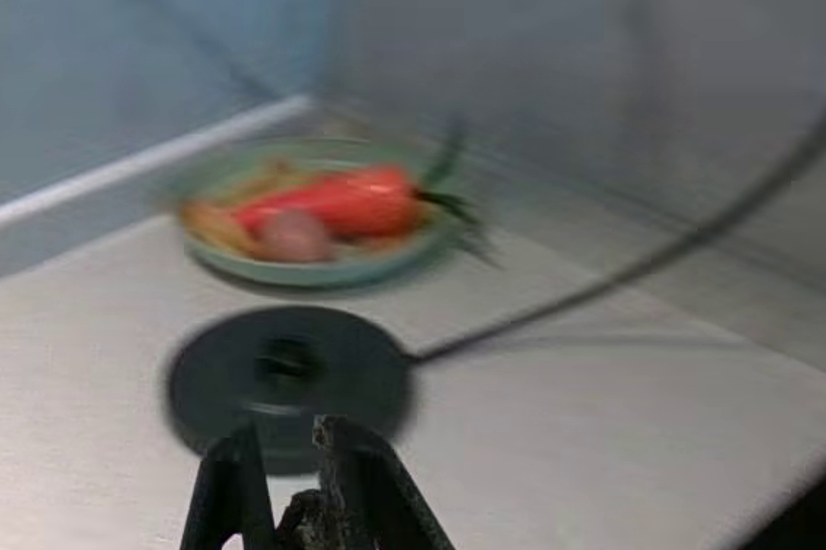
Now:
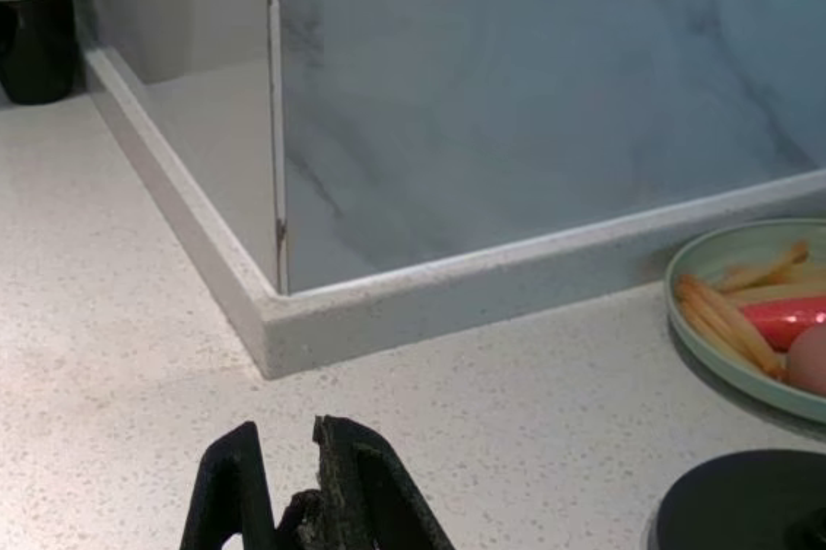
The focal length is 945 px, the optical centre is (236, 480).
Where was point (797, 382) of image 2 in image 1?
[269, 258]
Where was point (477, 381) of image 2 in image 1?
[30, 309]
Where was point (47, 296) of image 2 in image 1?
out of view
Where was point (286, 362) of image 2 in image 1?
out of view
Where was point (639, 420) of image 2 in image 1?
[159, 312]
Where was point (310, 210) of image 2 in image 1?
out of view
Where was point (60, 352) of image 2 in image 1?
out of view
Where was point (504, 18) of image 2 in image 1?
out of view
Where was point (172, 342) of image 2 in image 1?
out of view
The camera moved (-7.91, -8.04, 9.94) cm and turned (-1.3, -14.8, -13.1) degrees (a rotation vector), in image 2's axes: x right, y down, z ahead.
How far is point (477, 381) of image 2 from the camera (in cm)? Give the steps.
In image 1: (30, 309)
Lens distortion: small
Corrected for the turn = (30, 309) rotated by (1.3, 14.8, 13.1) degrees = (321, 276)
Shift in x = 321 - 477 = -156 px
Pixels from centre = 321 - 236 = 85 px
Depth = (focal length × move right - pixels from centre × move ahead) / shift = (945 × (-7.91) - 85 × 9.94) / (-156) = (-7474.95 - 844.9) / (-156) = -8319.85 / (-156) = 53.3 cm
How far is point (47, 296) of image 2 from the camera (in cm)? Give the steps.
In image 1: out of view, so can't triangulate
Depth ≈ 62.7 cm
